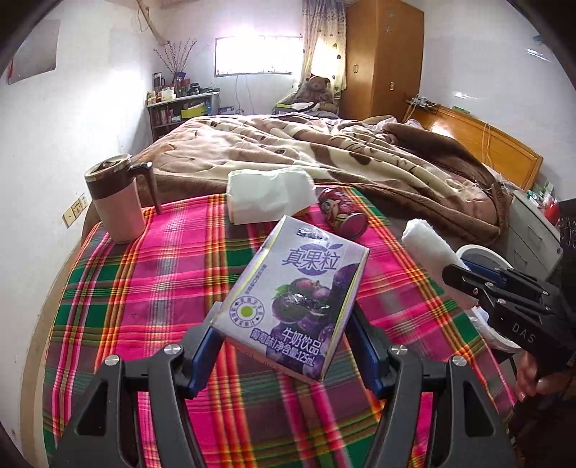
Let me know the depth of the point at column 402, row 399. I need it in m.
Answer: about 0.050 metres
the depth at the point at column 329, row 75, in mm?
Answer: about 1916 millimetres
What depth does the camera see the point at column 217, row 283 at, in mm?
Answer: about 259 millimetres
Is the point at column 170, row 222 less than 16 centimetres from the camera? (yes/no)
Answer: no
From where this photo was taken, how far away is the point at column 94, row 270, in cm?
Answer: about 24.9 centimetres
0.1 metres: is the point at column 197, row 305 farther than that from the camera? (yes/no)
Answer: yes
